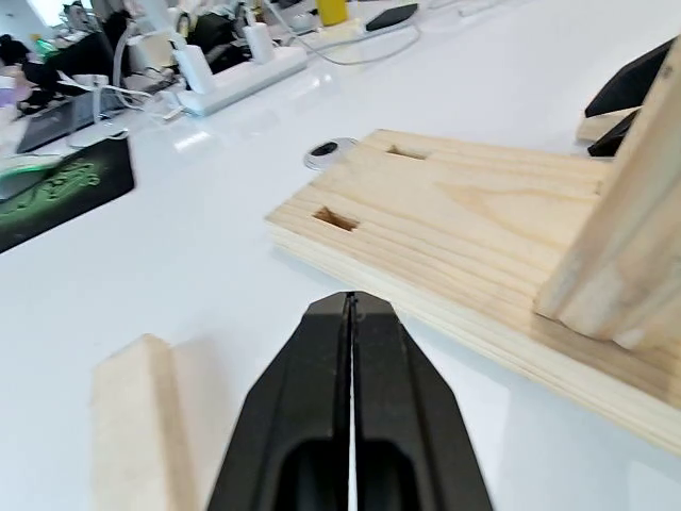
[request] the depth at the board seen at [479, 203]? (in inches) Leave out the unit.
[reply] 7.2
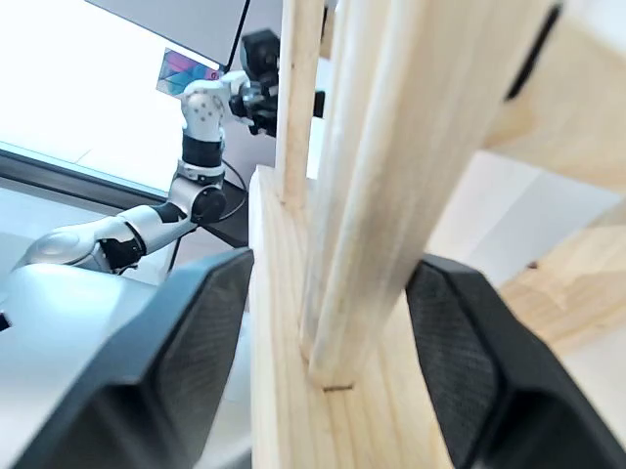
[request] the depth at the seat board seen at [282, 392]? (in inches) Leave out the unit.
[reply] 4.1
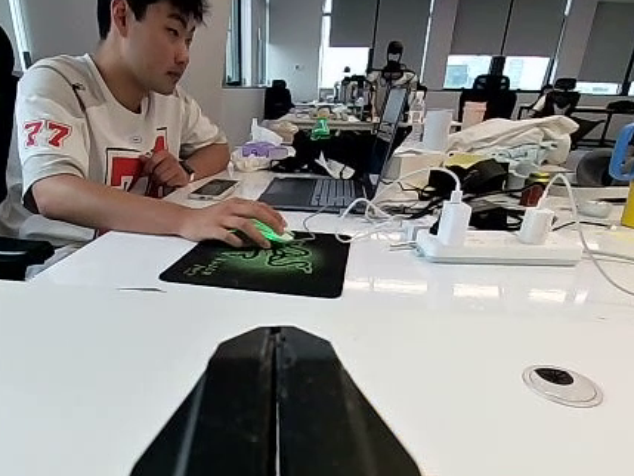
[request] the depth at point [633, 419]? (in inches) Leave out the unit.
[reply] 13.8
